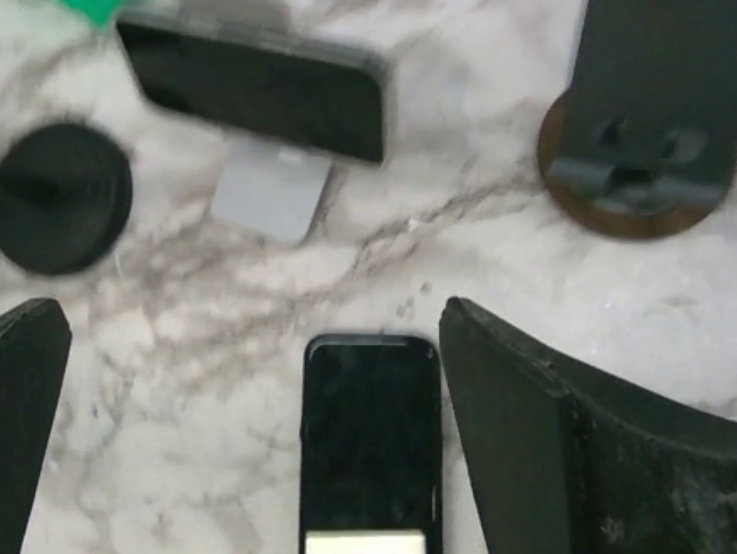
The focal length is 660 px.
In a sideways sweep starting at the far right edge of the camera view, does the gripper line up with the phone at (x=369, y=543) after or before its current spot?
Before.
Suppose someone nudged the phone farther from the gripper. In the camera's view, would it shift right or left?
Right.
